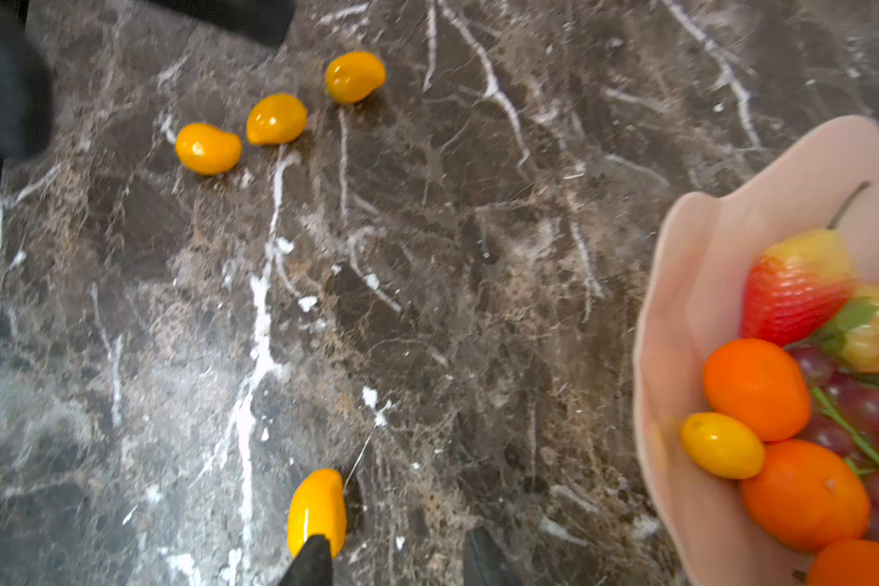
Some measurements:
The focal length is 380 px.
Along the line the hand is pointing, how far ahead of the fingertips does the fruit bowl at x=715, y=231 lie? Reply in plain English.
Around 116 millimeters forward.
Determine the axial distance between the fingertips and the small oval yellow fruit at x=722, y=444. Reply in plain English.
Something like 59 millimeters.
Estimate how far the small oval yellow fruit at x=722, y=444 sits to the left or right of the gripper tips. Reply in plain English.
137 millimeters right, roughly.
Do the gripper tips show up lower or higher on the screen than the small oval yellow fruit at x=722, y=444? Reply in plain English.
In the shot, the gripper tips appear lower than the small oval yellow fruit at x=722, y=444.
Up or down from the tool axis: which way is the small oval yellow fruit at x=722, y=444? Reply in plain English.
In the end effector's frame, pointing straight at the small oval yellow fruit at x=722, y=444 requires the gripper to move down.
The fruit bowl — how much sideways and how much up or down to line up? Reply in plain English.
151 millimeters right and 47 millimeters up, then it's aligned.
